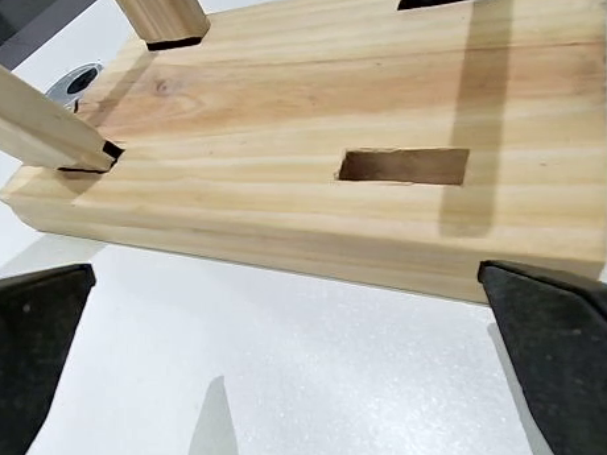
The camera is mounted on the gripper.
Question: Can you estimate how far point column 579, row 253 is from point column 453, row 169?
Options: 7.8 centimeters | 4.2 centimeters
Answer: 4.2 centimeters

Question: Verify: point column 401, row 433 has smaller depth from the camera than point column 218, row 165.
Options: No | Yes
Answer: Yes

Question: How much larger is the depth of point column 465, row 30 than that of point column 330, row 245?
Options: 5.9 centimeters | 12.6 centimeters | 2.7 centimeters | 1.3 centimeters
Answer: 2.7 centimeters

Question: Compute the depth of point column 351, row 255 in camera coordinates.
Options: 7.7 centimeters | 13.1 centimeters
Answer: 13.1 centimeters

